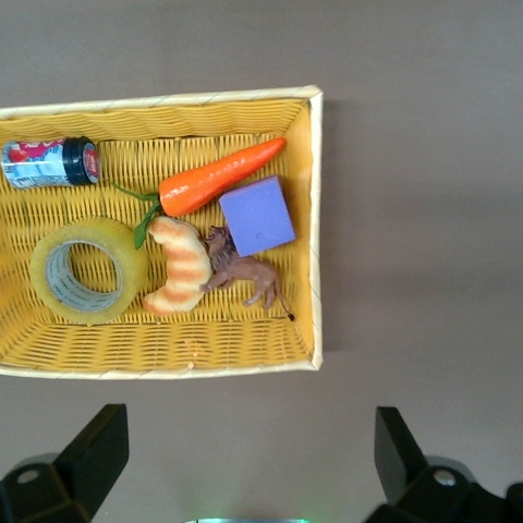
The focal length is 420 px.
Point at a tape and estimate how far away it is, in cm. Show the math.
Pixel: (83, 305)
Opposite edges: (43, 300), (132, 242)
Apparent span = √((132 - 43)² + (300 - 242)²) = 106 px
Physical span ≈ 11.6 cm
Depth = focal length × physical span / apparent span = 420 × 11.6 / 106 = 46.0 cm
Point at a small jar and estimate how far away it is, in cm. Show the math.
Pixel: (67, 162)
Opposite edges: (49, 141), (51, 185)
Apparent span = √((51 - 49)² + (185 - 141)²) = 44 px
Physical span ≈ 4.2 cm
Depth = focal length × physical span / apparent span = 420 × 4.2 / 44 = 40.1 cm
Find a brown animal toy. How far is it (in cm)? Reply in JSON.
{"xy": [229, 266], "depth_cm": 46.0}
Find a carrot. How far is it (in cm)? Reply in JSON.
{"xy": [183, 193], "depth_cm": 43.0}
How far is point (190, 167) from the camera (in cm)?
45.5
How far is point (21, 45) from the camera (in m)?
0.422
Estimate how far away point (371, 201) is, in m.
0.473
